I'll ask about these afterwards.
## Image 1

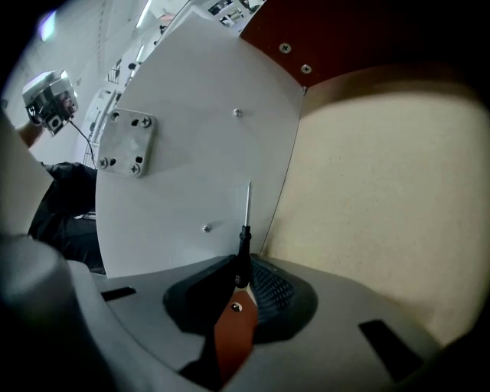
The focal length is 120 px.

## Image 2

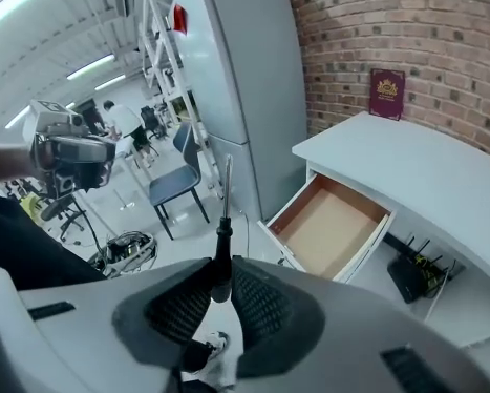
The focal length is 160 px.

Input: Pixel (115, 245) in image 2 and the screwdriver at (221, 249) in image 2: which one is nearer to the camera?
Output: The screwdriver at (221, 249) in image 2.
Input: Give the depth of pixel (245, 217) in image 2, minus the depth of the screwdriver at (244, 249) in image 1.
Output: 121.2cm.
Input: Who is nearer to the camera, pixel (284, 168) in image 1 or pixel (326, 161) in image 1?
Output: Pixel (326, 161) in image 1.
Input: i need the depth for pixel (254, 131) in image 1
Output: 9.3cm.
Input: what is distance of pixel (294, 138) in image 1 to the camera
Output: 11.1cm.
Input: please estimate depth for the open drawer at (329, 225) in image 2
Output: 56.6cm.
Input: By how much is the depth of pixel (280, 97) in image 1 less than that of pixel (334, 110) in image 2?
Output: 73.2cm.
